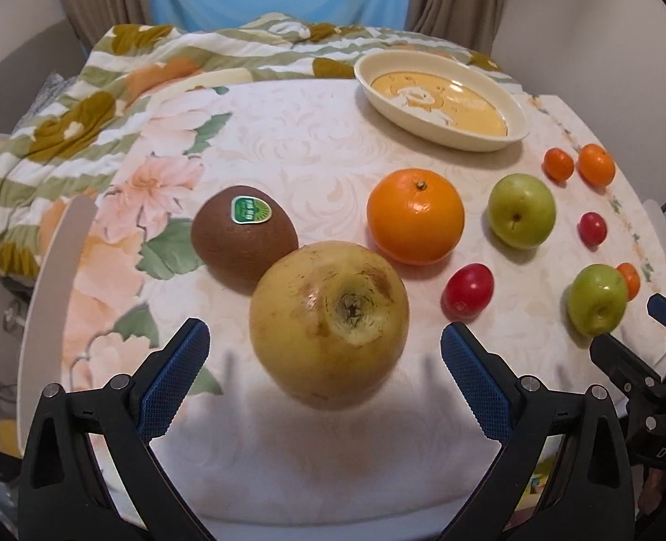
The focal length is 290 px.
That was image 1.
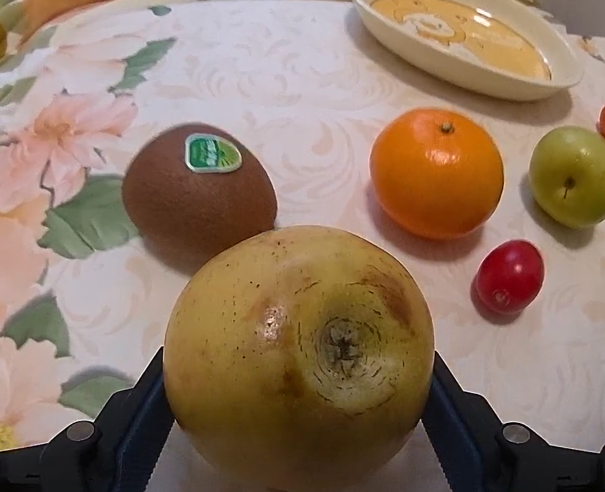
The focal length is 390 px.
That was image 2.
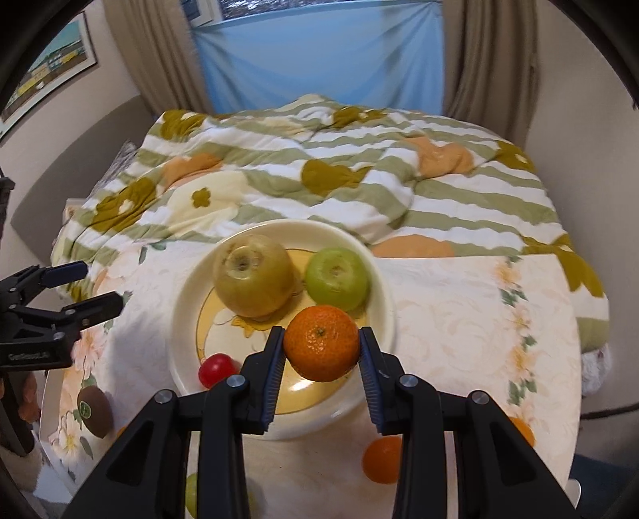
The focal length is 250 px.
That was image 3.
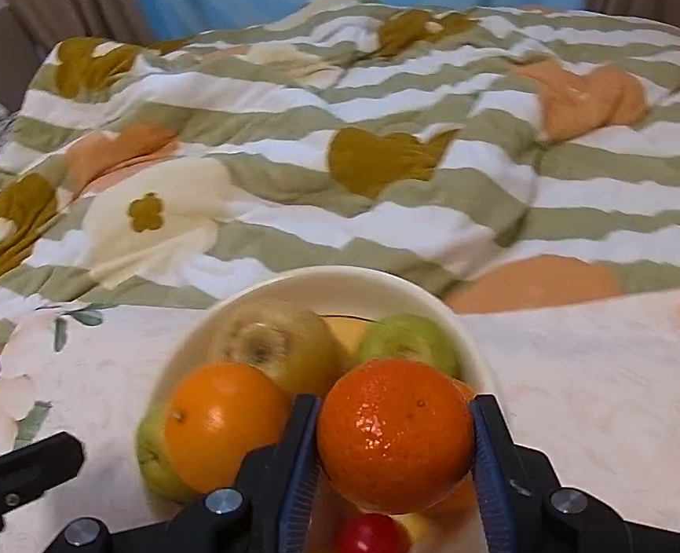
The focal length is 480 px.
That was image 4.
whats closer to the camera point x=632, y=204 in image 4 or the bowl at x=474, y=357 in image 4 The bowl at x=474, y=357 in image 4.
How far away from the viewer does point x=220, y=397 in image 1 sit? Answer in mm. Approx. 133 mm.
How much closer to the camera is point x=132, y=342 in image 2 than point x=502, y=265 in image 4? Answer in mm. 379 mm.
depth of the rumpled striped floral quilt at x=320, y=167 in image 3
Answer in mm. Approx. 584 mm.
